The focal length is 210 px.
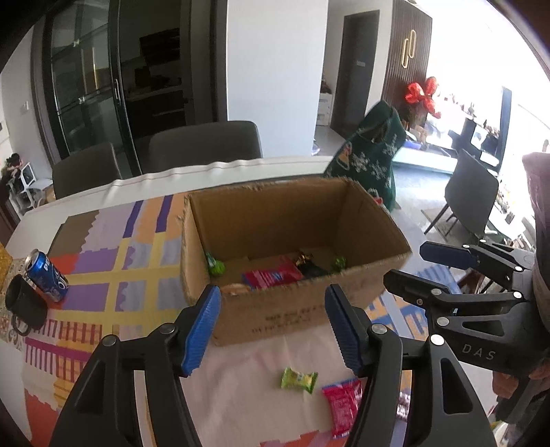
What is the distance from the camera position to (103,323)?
0.247 m

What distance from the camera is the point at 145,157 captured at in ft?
7.224

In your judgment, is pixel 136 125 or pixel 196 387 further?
pixel 136 125

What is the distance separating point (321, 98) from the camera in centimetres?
285.4

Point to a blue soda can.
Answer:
(46, 275)

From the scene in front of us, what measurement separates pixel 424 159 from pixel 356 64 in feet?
6.230

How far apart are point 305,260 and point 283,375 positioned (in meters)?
0.180

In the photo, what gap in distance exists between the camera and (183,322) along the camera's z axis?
8.1 cm

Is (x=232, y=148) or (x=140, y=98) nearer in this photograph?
(x=232, y=148)

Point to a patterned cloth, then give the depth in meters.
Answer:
(113, 275), 0.313 meters

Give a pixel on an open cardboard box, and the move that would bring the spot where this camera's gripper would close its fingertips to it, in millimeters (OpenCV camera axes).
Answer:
(303, 309), offset (31, 43, 75)

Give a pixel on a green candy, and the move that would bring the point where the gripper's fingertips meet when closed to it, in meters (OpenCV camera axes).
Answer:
(299, 380), offset (0.034, 0.147, 0.085)

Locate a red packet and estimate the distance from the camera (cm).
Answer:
(272, 275), 28.8 cm

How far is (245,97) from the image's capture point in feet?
3.567

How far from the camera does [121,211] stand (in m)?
0.442

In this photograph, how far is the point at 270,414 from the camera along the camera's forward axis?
0.192m

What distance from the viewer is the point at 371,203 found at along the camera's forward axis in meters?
0.255

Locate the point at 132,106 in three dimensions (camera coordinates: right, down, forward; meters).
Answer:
(-2.119, -1.923, 2.239)

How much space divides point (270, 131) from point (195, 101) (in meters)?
0.590

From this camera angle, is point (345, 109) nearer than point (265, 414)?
No

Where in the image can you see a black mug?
[26,304]

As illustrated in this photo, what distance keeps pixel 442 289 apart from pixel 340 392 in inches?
8.09

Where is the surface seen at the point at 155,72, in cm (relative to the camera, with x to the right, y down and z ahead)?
(-181.7, -251.0, 218.8)
